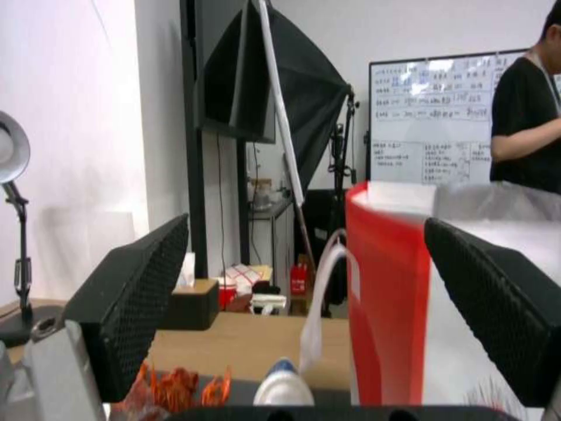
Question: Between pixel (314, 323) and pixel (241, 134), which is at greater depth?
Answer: Pixel (241, 134) sits farther back.

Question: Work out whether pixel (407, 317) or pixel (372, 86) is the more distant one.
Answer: That would be pixel (372, 86).

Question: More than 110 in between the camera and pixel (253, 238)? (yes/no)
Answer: No.

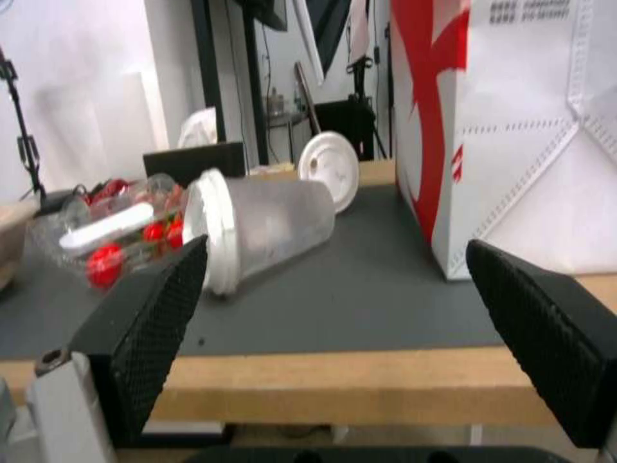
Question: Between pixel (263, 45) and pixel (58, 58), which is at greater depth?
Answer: Pixel (263, 45) sits farther back.

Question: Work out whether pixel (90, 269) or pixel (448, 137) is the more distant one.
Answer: That would be pixel (90, 269).

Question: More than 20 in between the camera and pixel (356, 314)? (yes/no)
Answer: No.

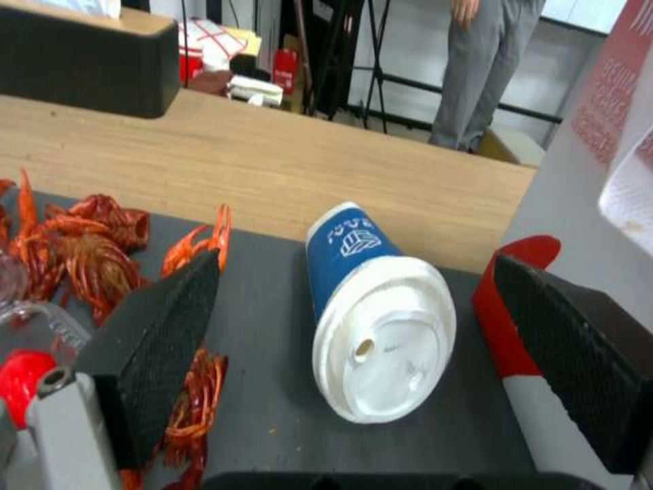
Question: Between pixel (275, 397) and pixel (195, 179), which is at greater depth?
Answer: Pixel (195, 179) sits farther back.

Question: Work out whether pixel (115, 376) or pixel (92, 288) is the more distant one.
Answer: That would be pixel (92, 288).

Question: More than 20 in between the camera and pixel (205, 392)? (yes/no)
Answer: No.

